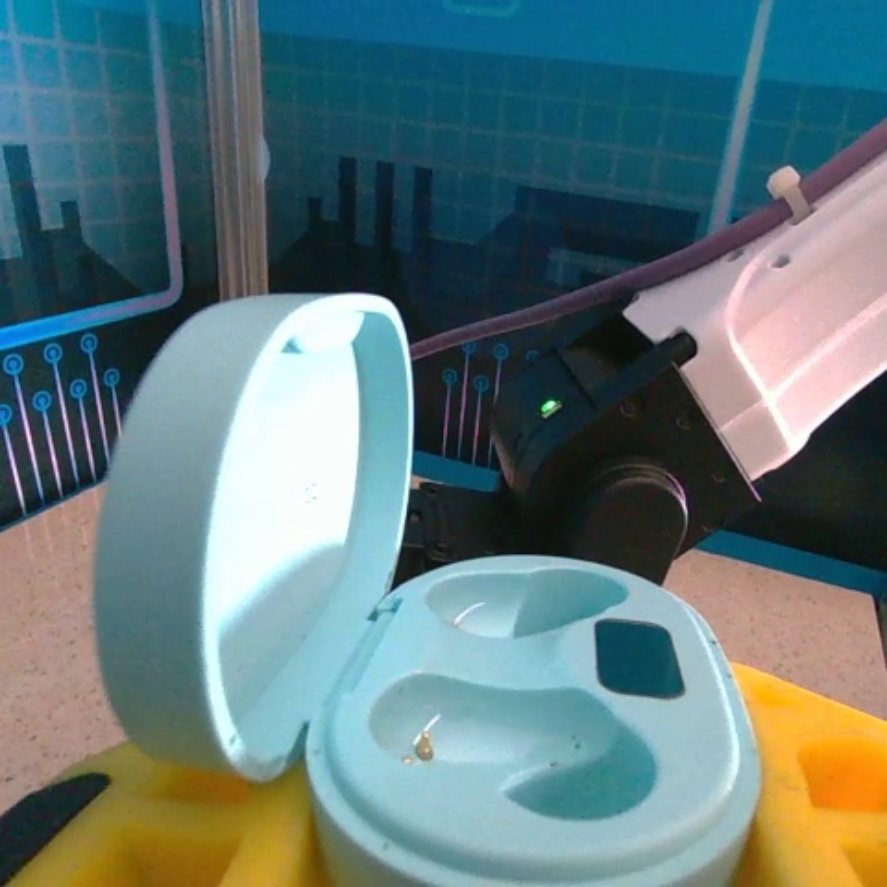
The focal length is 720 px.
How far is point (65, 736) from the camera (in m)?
0.41
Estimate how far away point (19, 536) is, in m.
0.58
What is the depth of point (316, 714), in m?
0.07
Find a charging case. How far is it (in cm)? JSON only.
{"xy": [507, 719], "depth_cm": 7.3}
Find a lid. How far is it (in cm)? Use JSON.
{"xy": [259, 610], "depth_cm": 8.7}
